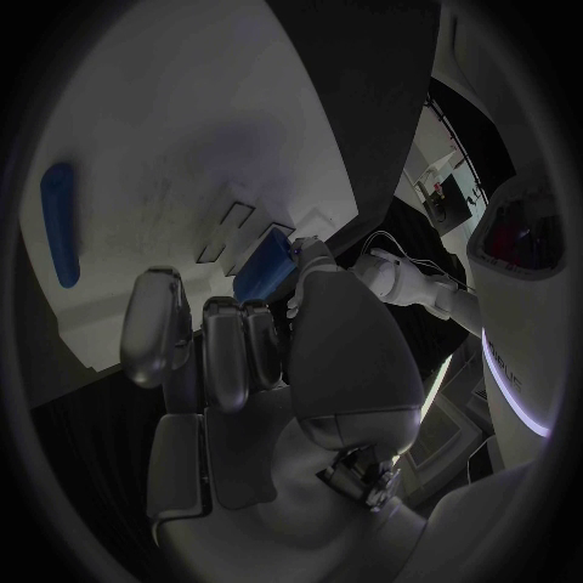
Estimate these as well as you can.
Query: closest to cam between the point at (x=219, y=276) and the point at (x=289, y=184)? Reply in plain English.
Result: The point at (x=289, y=184) is nearer the lens.
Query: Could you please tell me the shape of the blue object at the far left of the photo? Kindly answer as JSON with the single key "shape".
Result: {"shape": "cylinder"}
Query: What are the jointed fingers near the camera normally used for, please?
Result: They are normally used for grasping and holding objects.
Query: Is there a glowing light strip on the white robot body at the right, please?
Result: Yes, there is a glowing, pale purple light strip on the robot body.
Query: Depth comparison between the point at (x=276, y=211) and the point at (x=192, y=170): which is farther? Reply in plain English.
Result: It's the point at (x=276, y=211).
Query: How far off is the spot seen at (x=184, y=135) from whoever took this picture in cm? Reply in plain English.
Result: Around 4.8 cm.
